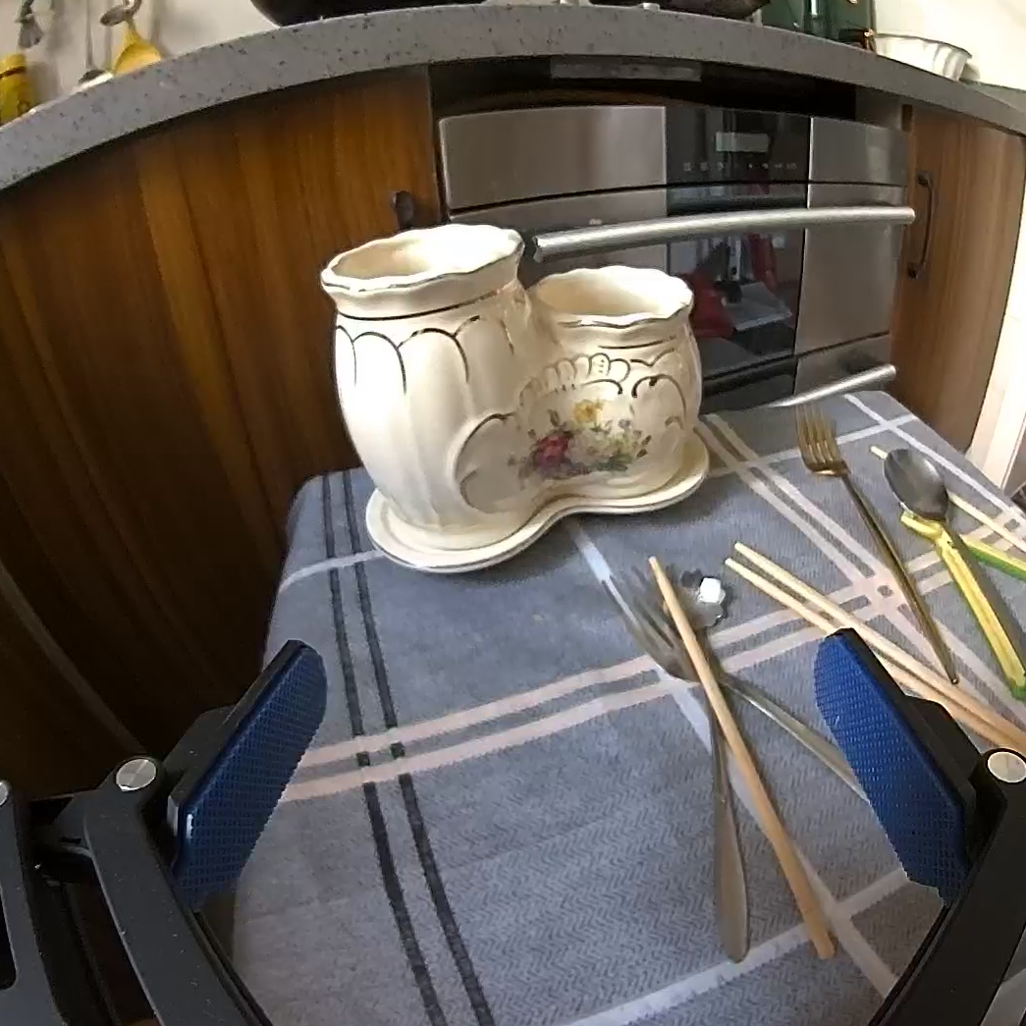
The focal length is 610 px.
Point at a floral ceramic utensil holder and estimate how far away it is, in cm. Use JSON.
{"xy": [502, 407], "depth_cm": 23.5}
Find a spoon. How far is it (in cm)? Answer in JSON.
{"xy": [911, 474], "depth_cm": 29.4}
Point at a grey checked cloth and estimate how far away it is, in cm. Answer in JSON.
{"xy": [474, 895], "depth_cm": 16.1}
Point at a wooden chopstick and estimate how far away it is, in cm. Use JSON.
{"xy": [775, 829], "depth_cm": 17.4}
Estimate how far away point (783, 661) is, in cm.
23.7
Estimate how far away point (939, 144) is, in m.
0.611
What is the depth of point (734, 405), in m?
0.655
